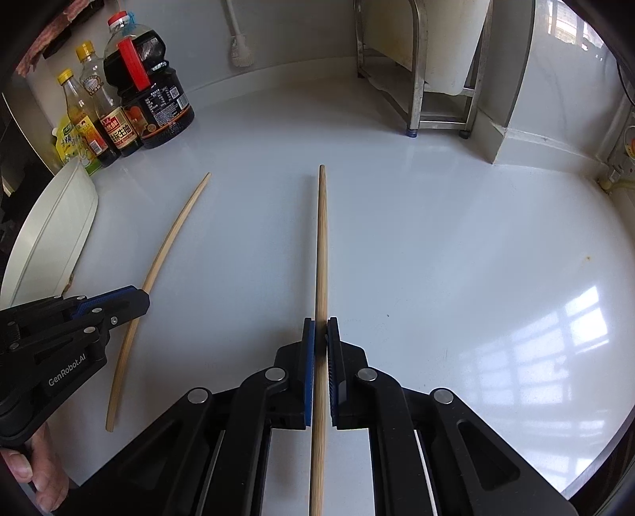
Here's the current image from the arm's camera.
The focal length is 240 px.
Operator: What's the camera's distance to the spot at pixel (365, 204)?
Robot: 17.5 cm.
Operator: Is the distance from the camera to the spot at pixel (360, 473) greater than the distance to the spot at pixel (266, 119)?
Robot: No.
Operator: If you measured from the camera, would the spot at pixel (296, 171) or the spot at pixel (409, 341) be closer?
Robot: The spot at pixel (409, 341).
Operator: Estimate the true distance between the spot at pixel (266, 119) and the spot at pixel (323, 414).
Robot: 30.8 cm.
Operator: Tell me the distance from the viewpoint to the spot at pixel (323, 414).
Robot: 10.4 cm.
